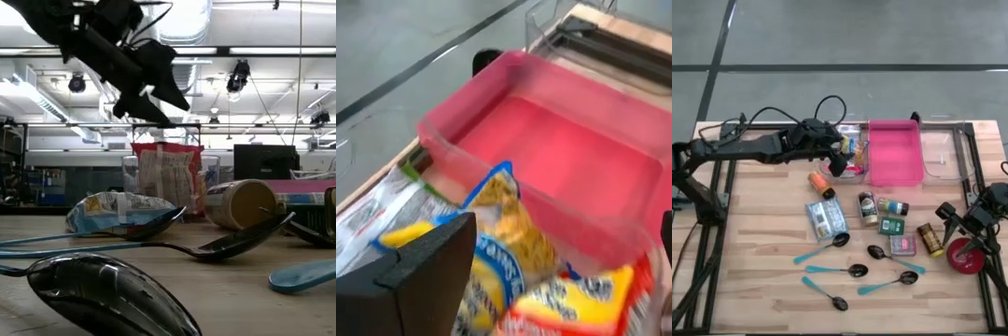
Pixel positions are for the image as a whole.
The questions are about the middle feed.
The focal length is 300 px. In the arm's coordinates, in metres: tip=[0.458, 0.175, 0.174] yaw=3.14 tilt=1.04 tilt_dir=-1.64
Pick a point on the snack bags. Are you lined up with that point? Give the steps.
Snack bags: at (493, 252)
Going straight down, the gripper lands at: (545, 295)
Error right in the image ≈ -0.034 m
Error up in the image ≈ 0.034 m
Image right, in the arm's axes = (cos(yaw), sin(yaw)) = (cos(3.14), sin(3.14)) = (-1.000, 0.002)
Image up, in the arm's axes = (-sin(yaw), cos(yaw)) = (-0.002, -1.000)
Move = error right × image right + error up × image up = -0.034 × (-1.000, 0.002) + 0.034 × (-0.002, -1.000) = (0.034, -0.034) m
Goal = tip + move = (0.458, 0.175) + (0.034, -0.034) = (0.492, 0.141) m
Distance to move = √(0.034² + (-0.034)²) = 0.048 m
Lined up (within 0.02 m)? 0.048 ≥ 0.02, so no
